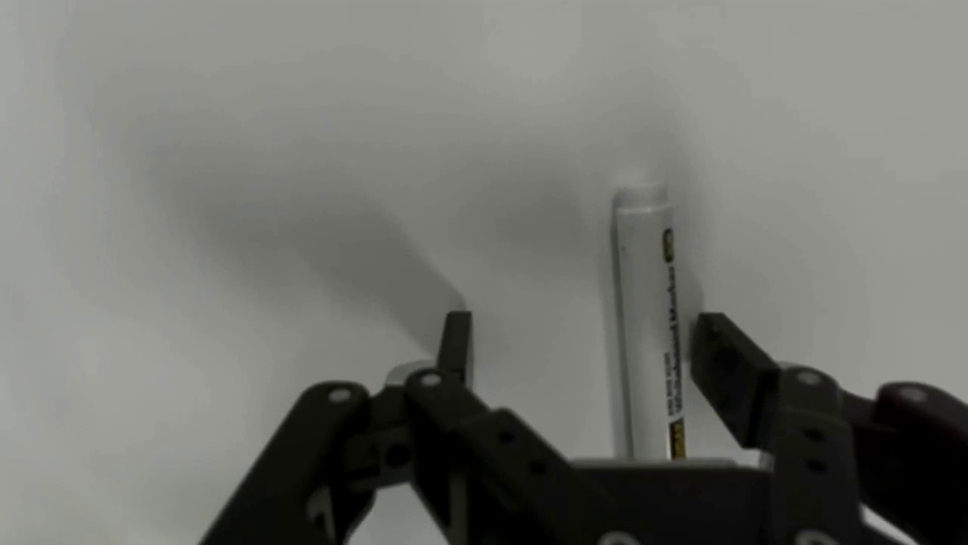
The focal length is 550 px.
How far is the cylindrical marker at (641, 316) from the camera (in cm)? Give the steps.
True size ≈ 1.7 cm
Edges: (618, 318), (677, 314)
Apparent size = √((677 - 618)² + (318 - 314)²) = 59 px
Depth = focal length · true size / apparent size = 550 · 1.7 / 59 = 15.8 cm
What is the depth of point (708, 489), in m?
0.091
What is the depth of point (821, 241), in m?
0.170
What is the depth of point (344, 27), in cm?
15.0
